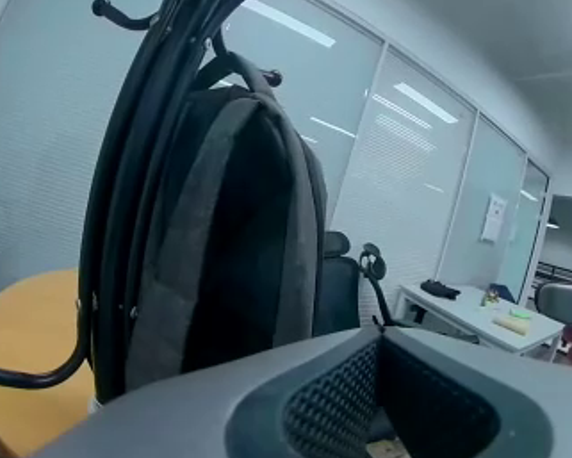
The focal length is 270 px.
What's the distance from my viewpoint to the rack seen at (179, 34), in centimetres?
That's 19.6 cm.

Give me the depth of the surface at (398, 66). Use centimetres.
Around 149.3 cm.

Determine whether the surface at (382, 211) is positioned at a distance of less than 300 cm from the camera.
Yes.

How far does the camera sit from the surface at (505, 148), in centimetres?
192.9 cm, roughly.

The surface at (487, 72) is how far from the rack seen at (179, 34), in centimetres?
It's about 267.5 cm.

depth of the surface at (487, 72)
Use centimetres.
It's about 169.7 cm away.

